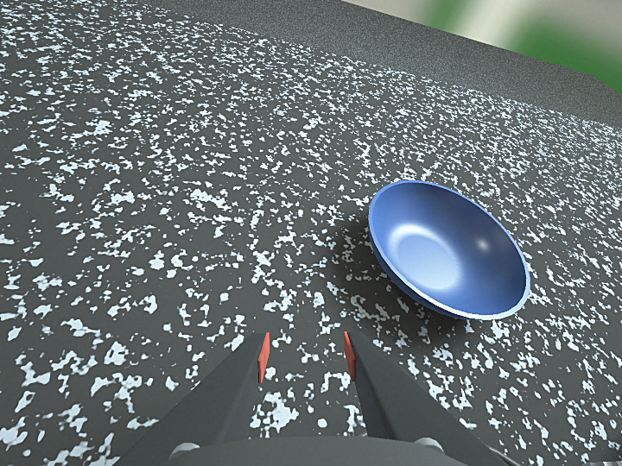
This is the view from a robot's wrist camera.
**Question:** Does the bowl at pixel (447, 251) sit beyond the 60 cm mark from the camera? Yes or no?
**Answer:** no

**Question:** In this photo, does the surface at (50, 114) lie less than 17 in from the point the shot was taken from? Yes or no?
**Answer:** yes

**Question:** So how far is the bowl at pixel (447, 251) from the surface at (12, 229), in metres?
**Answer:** 0.319 m

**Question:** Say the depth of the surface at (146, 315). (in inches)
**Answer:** 7.0 in

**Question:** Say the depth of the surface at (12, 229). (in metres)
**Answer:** 0.190 m

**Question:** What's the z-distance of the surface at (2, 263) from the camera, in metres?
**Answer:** 0.176 m

